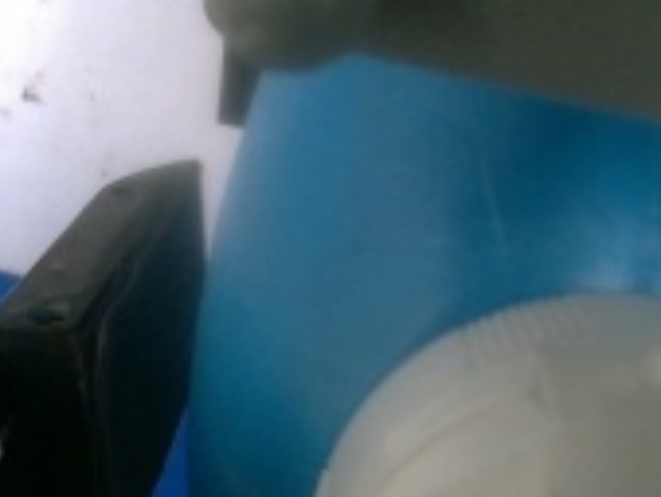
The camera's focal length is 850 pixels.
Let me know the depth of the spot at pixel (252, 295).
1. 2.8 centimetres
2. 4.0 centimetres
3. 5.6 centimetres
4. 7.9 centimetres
4
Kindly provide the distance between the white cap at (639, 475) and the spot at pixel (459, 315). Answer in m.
0.020 metres
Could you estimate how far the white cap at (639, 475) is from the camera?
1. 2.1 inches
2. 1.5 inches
1
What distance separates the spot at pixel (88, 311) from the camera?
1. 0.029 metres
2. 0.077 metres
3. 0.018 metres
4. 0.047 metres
2
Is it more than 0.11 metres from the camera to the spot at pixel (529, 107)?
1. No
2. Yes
1
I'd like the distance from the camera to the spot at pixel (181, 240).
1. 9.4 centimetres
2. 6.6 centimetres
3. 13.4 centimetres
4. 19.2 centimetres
1
